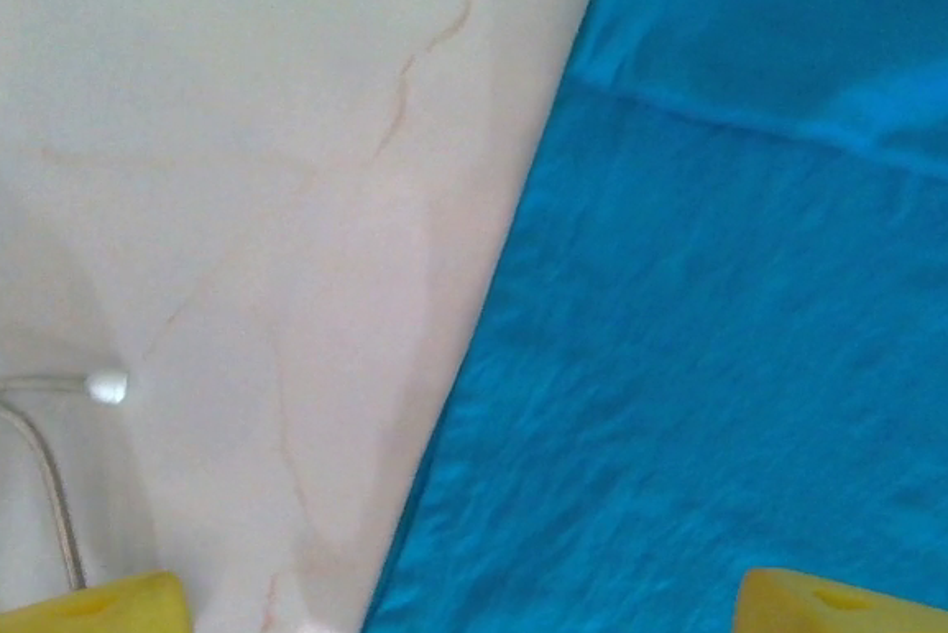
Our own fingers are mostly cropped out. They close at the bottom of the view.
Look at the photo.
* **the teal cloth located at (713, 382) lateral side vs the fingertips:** Right
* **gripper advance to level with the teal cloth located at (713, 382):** 12.1 cm
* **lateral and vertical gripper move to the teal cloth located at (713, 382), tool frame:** Right: 8.5 cm; down: 2.6 cm
